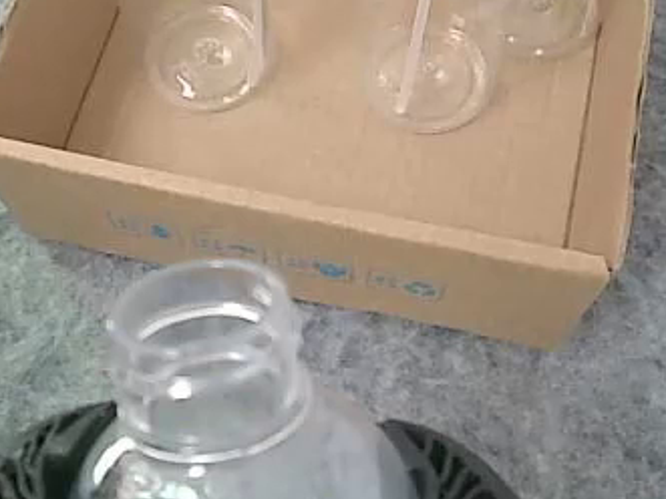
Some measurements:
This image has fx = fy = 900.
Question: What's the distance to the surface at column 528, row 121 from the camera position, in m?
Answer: 0.285 meters.

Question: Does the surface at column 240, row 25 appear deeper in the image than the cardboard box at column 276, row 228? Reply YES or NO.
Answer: YES.

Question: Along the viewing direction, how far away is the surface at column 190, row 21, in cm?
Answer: 29.7 centimeters.

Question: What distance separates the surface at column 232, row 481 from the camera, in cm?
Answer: 11.0 centimeters.

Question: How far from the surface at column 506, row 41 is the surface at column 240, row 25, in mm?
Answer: 85 millimeters.

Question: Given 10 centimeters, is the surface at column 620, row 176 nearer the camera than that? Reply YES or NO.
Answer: NO.

